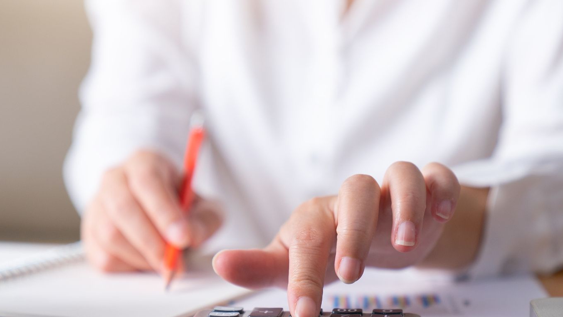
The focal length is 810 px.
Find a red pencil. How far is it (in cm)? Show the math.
Position in the image: (184, 189)
Opposite edges: (167, 288), (198, 114)
Span in the image = sqrt((198 - 167)^2 + (288 - 114)^2) = 177 px
Real span: about 14.6 cm
Depth = focal length * real span / span in the image = 810 * 14.6 / 177 = 66.8 cm
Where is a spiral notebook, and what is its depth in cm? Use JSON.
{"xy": [94, 292], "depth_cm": 55.3}
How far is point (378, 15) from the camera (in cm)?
81.6
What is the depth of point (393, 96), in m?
0.819
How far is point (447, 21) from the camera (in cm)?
80.0
